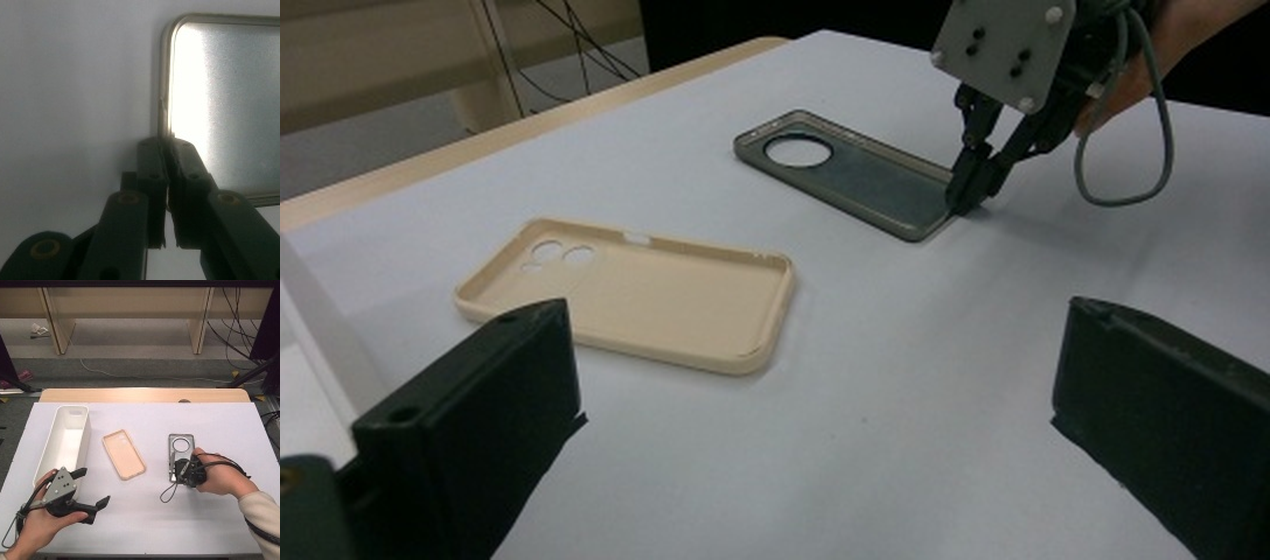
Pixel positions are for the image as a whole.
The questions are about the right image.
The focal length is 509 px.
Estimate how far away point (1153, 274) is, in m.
0.287
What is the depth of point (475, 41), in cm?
144.8
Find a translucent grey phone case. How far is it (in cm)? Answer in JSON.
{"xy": [852, 174], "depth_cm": 36.4}
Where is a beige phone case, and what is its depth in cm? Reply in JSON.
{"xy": [640, 291], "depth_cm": 27.6}
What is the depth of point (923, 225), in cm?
31.5
